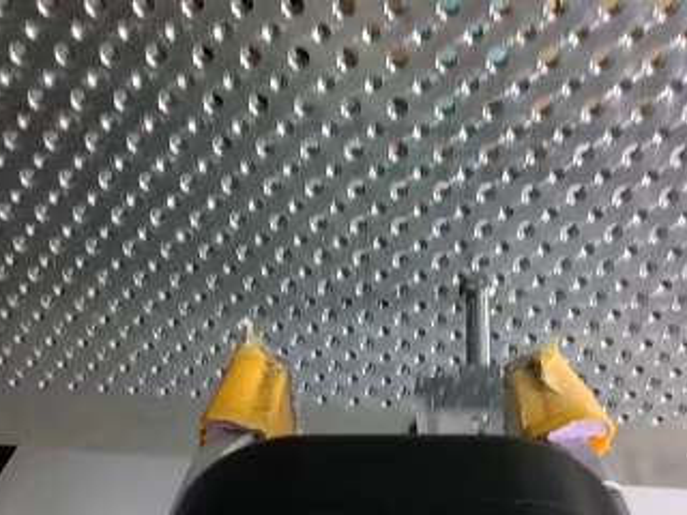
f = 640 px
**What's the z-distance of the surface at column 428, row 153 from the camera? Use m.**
0.29

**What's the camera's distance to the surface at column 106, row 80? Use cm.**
29

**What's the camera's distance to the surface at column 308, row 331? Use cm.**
37

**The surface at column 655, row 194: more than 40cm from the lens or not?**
no

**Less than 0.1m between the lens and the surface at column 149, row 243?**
no

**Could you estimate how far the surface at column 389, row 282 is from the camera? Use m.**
0.33

